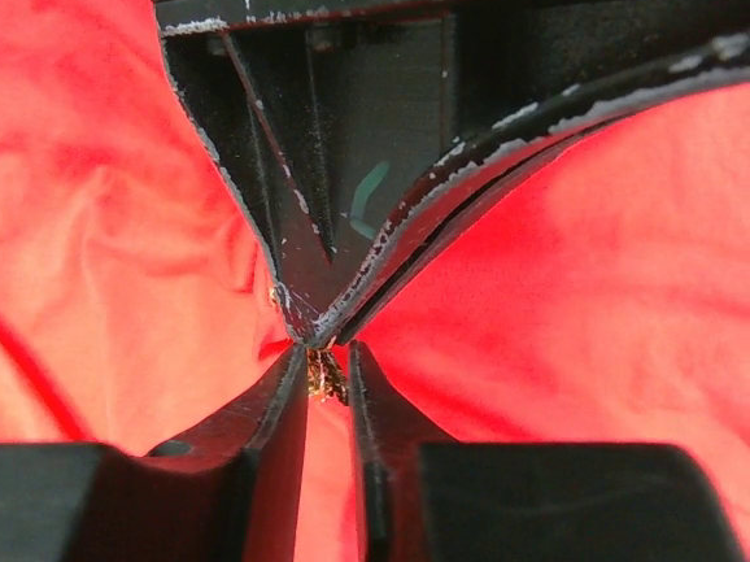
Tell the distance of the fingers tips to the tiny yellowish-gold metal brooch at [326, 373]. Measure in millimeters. 8 mm, roughly.
